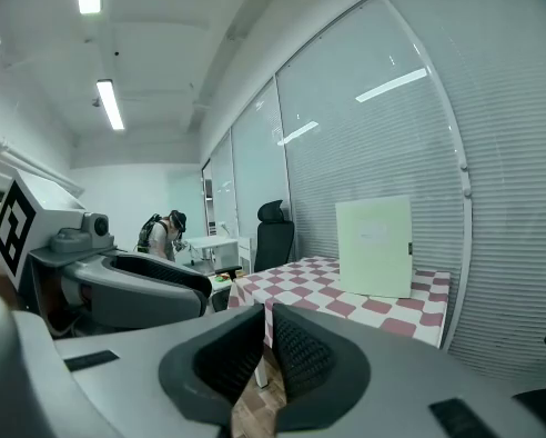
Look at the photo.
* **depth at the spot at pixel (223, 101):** 8ft
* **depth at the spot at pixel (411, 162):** 2ft
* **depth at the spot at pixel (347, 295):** 2ft
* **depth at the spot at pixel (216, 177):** 9ft
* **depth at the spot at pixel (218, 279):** 5ft
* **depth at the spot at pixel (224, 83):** 8ft
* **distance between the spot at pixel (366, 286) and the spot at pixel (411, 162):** 2ft
